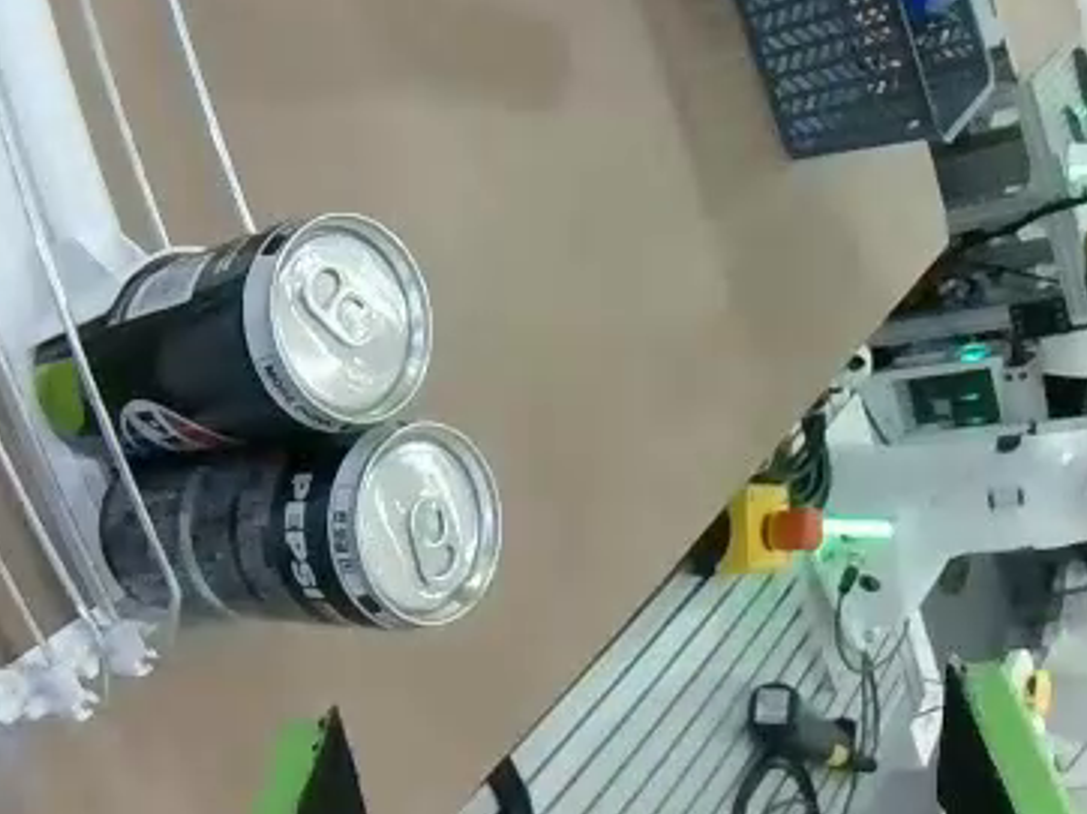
Looking at the picture, what's the actual width of the can at (277, 334)? Tell me briefly. That'd be about 2.0in.
Depth of the can at (277, 334) from the viewer? Tell me briefly. Approximately 10.0in.
